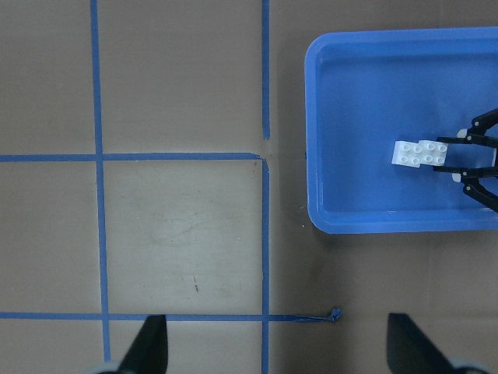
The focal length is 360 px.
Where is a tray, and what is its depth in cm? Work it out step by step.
Pixel: (327, 226)
Endpoints: (400, 30), (404, 231)
Size in pixels = sqrt((404 - 400)^2 + (231 - 30)^2) = 201 px
Actual size: about 26.4 cm
Distance from the camera = focal length * actual size / size in pixels = 360 * 26.4 / 201 = 47.3 cm
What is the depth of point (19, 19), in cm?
50.8
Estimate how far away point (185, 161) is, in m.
0.52
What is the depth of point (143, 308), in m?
0.54
